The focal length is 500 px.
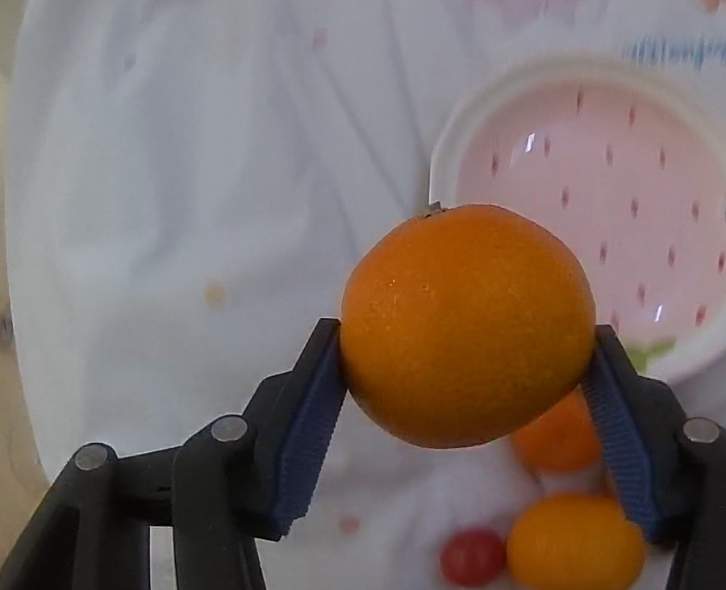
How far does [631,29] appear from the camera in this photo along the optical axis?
0.268 m

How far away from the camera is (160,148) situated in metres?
0.260

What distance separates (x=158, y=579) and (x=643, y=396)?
0.238 m

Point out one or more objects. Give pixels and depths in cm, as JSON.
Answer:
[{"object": "yellow-orange fruit", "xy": [574, 550], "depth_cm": 17.1}, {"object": "pink plate", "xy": [623, 190], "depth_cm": 25.4}, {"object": "white cloth", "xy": [219, 142], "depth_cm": 25.8}]

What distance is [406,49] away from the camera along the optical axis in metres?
0.277

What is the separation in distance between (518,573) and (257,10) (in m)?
0.348

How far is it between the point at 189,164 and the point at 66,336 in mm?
122

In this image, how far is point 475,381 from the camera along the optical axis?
0.095 meters

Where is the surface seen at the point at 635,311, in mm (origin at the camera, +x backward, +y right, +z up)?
(-236, 142, -13)

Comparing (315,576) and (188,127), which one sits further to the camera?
(188,127)

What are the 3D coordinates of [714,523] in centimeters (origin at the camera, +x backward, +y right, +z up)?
(-5.2, 4.6, -3.5)

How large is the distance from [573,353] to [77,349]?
0.812 ft

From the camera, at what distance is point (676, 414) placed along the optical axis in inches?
2.99

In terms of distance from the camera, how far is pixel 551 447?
0.202m

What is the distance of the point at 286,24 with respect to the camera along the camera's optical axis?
0.921ft

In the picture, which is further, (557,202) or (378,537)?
(557,202)

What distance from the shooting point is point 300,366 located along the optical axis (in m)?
0.103

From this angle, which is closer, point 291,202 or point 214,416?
point 214,416
